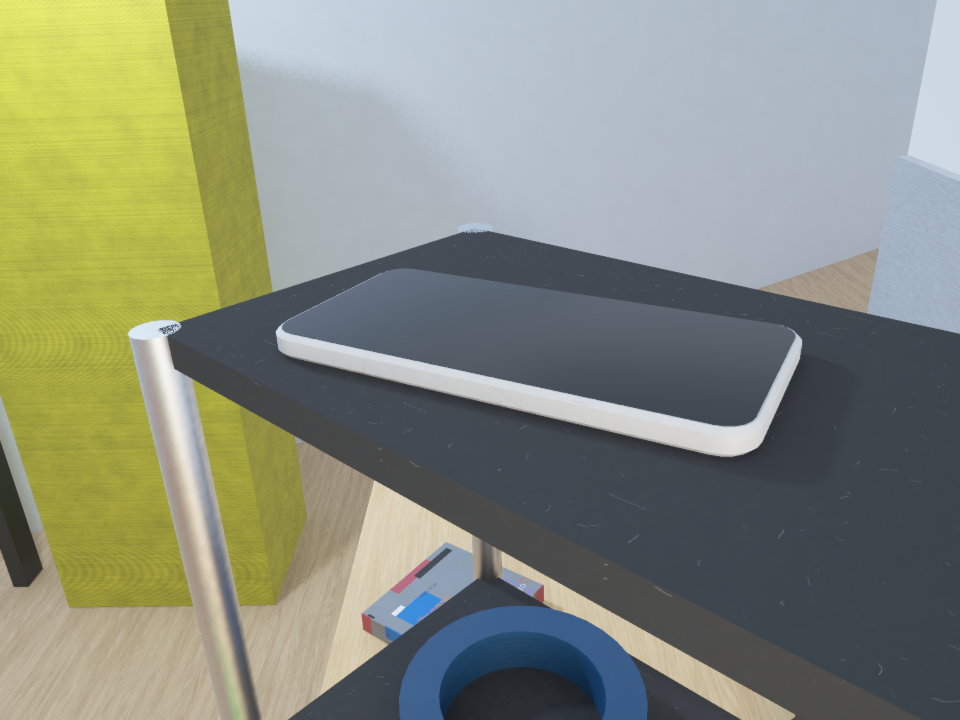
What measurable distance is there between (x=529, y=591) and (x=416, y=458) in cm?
59.3

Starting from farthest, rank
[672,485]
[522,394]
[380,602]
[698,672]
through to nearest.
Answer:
1. [380,602]
2. [698,672]
3. [522,394]
4. [672,485]

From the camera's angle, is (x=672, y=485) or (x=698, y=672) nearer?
(x=672, y=485)

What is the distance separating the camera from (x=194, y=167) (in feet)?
5.323

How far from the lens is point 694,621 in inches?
5.77

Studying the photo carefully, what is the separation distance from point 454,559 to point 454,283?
1.837 ft

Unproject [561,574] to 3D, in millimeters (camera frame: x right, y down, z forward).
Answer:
(17, 46, 169)

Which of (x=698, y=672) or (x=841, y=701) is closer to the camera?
(x=841, y=701)

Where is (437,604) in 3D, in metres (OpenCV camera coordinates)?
(-0.040, 0.229, 0.739)

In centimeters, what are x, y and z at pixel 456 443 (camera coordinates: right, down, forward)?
(-0.6, 2.1, 20.0)

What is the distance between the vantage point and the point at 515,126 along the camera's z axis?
2.965 meters

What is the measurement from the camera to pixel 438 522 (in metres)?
0.889

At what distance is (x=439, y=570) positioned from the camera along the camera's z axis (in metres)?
0.783

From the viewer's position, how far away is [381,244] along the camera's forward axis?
9.205ft

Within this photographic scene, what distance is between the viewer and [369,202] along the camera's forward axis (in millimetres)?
2724

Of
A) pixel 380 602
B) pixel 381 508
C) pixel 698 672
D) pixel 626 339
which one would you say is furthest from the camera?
pixel 381 508

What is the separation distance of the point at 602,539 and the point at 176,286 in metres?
1.727

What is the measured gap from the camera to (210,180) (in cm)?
170.6

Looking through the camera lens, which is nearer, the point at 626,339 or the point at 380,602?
the point at 626,339

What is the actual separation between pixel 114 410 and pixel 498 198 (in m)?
1.666

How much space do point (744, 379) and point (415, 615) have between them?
581mm

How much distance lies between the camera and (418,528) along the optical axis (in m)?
0.880

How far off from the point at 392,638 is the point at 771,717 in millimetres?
326
